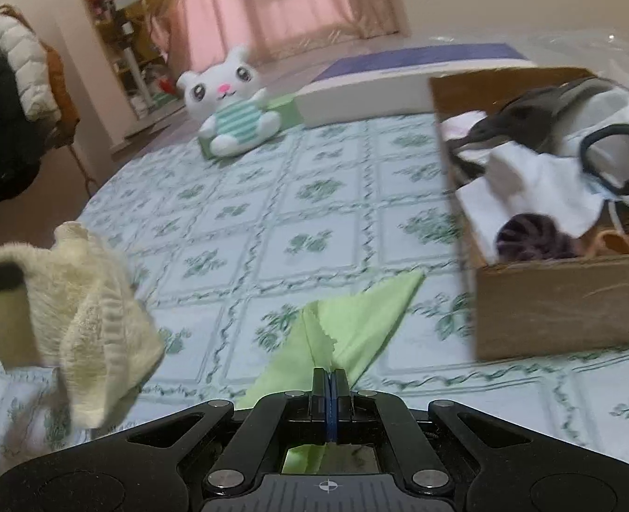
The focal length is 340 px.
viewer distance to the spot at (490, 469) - 50 millimeters
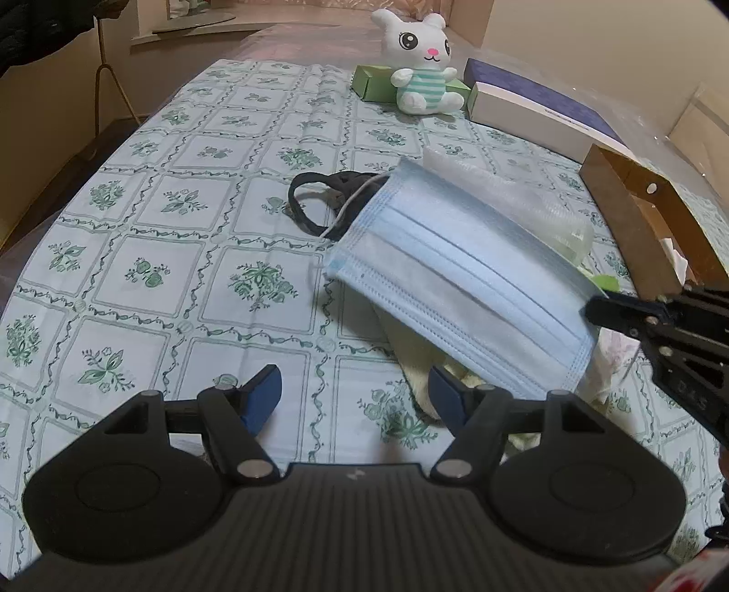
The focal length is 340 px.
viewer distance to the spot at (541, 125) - 473 millimeters
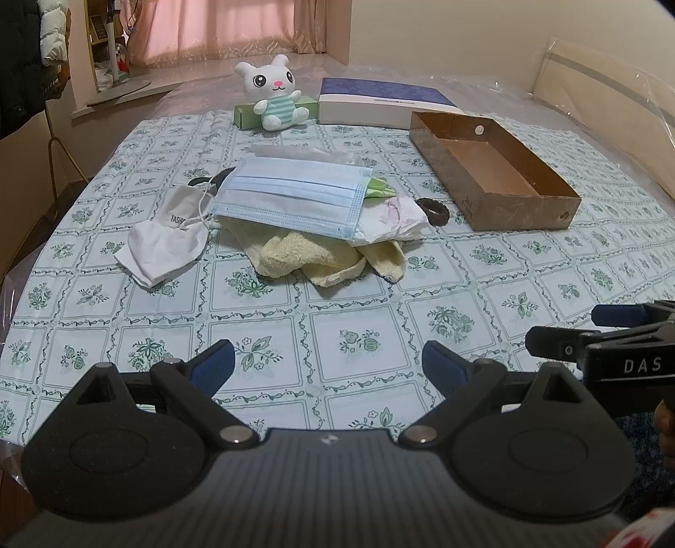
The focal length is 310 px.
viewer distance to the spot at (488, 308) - 324 millimeters
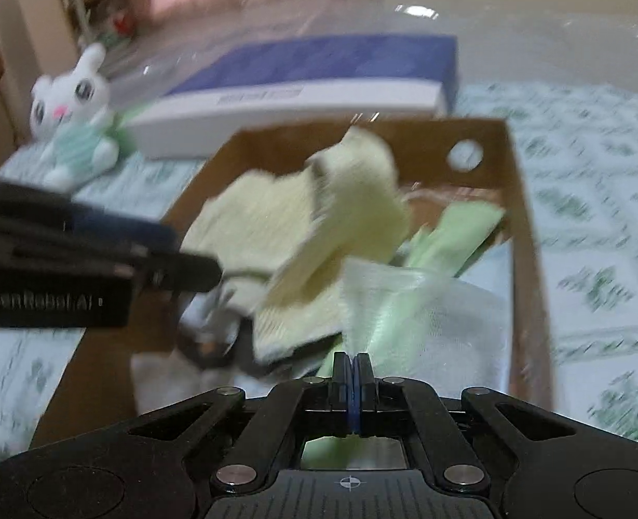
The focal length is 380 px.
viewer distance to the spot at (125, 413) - 189 millimeters
